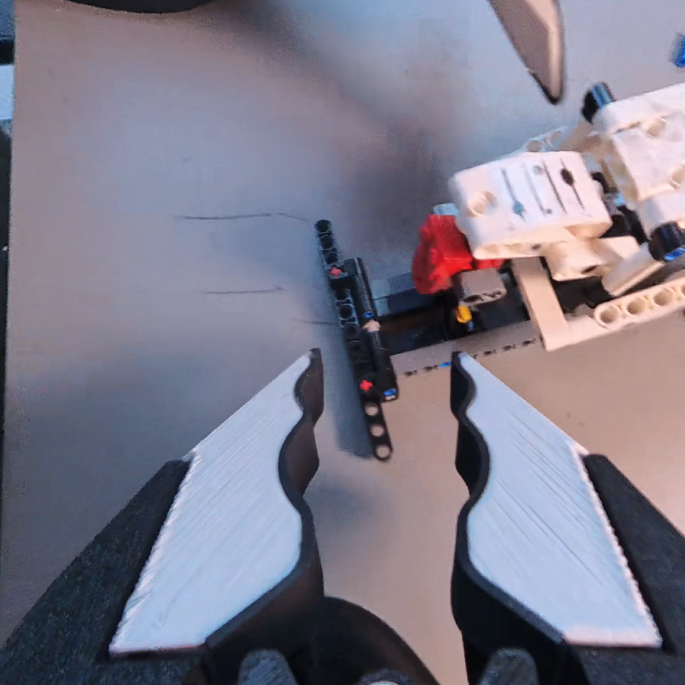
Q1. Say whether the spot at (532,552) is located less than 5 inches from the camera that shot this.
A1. yep

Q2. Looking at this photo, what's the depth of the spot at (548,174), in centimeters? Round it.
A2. ~13 centimeters

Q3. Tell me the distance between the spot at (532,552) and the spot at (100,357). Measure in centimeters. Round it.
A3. ~18 centimeters

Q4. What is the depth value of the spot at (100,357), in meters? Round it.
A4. ~0.20 meters

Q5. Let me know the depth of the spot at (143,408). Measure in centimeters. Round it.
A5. ~19 centimeters

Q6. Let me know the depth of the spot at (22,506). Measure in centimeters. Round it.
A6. ~17 centimeters

